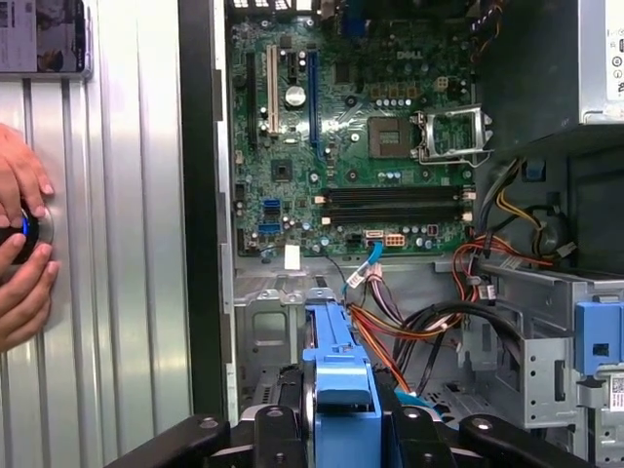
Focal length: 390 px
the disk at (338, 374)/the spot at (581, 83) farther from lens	the spot at (581, 83)
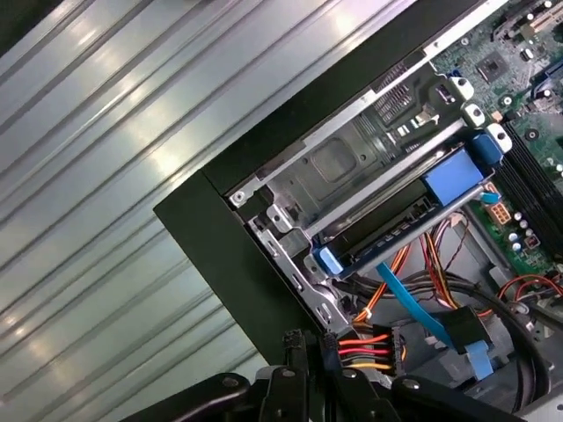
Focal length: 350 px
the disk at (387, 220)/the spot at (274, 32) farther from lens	the spot at (274, 32)
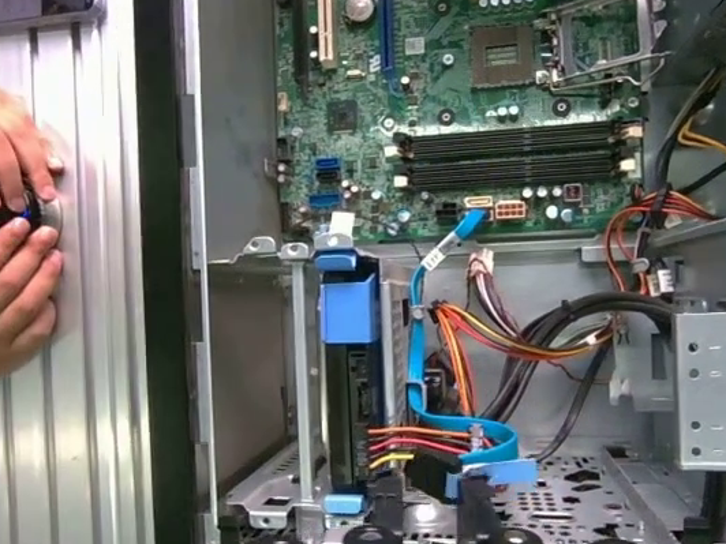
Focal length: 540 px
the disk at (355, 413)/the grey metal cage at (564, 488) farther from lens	the grey metal cage
